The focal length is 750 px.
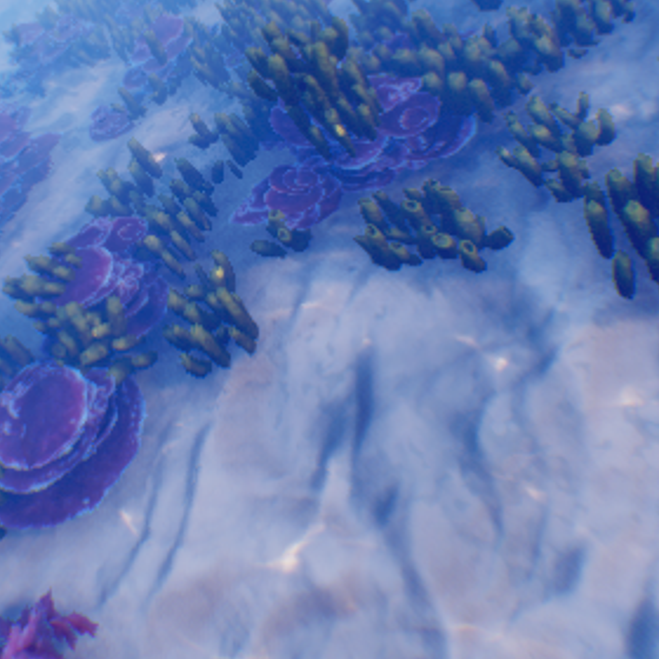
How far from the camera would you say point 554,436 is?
6.09 metres

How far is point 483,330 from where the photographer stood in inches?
263

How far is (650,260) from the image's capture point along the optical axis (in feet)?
19.4

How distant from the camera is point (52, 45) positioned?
42.3 ft

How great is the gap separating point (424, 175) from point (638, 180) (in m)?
2.13

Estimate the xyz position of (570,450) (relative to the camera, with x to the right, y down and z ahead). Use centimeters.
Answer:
(162, 76, 600)

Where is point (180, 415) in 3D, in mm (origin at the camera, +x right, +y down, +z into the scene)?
(-1476, 777, 7441)

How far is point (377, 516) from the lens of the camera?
6247 mm

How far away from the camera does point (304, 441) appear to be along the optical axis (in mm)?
6797

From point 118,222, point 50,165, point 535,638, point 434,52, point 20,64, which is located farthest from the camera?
point 20,64

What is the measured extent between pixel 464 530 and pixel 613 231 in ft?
8.77

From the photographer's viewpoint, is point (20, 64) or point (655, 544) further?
point (20, 64)

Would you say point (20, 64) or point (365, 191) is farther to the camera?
point (20, 64)

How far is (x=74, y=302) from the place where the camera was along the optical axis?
24.8 feet

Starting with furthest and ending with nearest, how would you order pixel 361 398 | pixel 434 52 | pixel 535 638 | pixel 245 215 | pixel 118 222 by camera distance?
pixel 118 222 → pixel 245 215 → pixel 434 52 → pixel 361 398 → pixel 535 638

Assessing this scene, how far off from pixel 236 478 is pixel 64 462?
1647 mm

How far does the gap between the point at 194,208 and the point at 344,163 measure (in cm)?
194

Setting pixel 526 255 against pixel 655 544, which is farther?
pixel 526 255

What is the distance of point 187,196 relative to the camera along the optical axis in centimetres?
844

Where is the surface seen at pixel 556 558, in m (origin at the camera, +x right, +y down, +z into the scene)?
(1.40, 1.40, 5.72)

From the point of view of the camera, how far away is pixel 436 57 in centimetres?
753

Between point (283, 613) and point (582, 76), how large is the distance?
5.35 meters

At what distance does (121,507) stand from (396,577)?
2.56m
